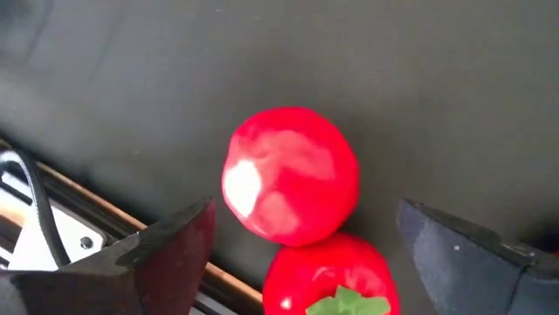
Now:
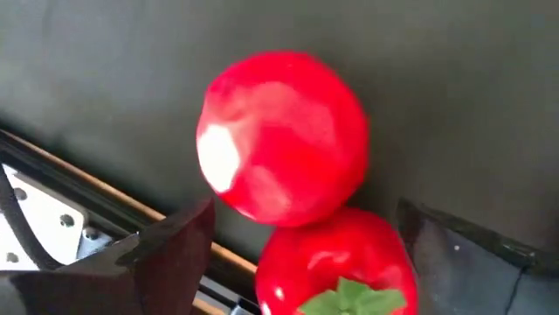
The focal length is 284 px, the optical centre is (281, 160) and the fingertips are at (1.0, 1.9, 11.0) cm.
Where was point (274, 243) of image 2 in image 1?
[280, 259]
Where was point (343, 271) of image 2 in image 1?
[340, 281]
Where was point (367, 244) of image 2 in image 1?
[357, 261]
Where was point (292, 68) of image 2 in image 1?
[305, 120]
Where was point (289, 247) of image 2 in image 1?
[294, 262]
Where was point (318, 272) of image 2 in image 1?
[321, 282]
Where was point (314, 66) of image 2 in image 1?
[320, 119]
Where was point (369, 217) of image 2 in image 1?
[358, 240]
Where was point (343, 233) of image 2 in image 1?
[338, 251]
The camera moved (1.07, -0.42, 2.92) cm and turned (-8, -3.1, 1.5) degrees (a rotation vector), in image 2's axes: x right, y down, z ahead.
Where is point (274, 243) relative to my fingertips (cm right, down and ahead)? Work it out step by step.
In image 1: (280, 259)
Lens distortion: small
Corrected for the turn = (280, 259) rotated by (8, 3.1, -1.5) degrees = (297, 216)
Disparity in y = 216 - 243 = -27 px
Pixels from centre = 216 - 160 = 56 px
Depth = (focal length × move down - pixels from centre × move ahead) / disparity = (284 × (-0.42) - 56 × 2.92) / (-27) = (-119.28 - 163.52) / (-27) = -282.8 / (-27) = 10.5 cm
Right of the camera = (x - centre x) × depth / focal length = (274 - 281) × 10.5 / 284 = -0.3 cm
Down from the camera = (y - centre y) × depth / focal length = (243 - 160) × 10.5 / 284 = 3.1 cm
Offset = (right, down, depth) - fingertips = (-0.3, 3.1, 10.5) - (1.0, 1.9, 11.0) = (-1.3, 1.2, -0.5) cm
Between the fingers? yes
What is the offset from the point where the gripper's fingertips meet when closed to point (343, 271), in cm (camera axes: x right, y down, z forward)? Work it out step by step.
In image 1: (340, 281)
Lens distortion: small
Corrected for the turn = (340, 281) rotated by (8, 3.1, -1.5) degrees = (356, 236)
Disparity in y = 236 - 271 = -35 px
Pixels from centre = 236 - 160 = 76 px
Depth = (focal length × move down - pixels from centre × move ahead) / disparity = (284 × (-0.42) - 76 × 2.92) / (-35) = (-119.28 - 221.92) / (-35) = -341.2 / (-35) = 9.7 cm
Right of the camera = (x - centre x) × depth / focal length = (343 - 281) × 9.7 / 284 = 2.1 cm
Down from the camera = (y - centre y) × depth / focal length = (271 - 160) × 9.7 / 284 = 3.8 cm
Offset = (right, down, depth) - fingertips = (2.1, 3.8, 9.7) - (1.0, 1.9, 11.0) = (1.1, 1.9, -1.3) cm
Between the fingers? maybe
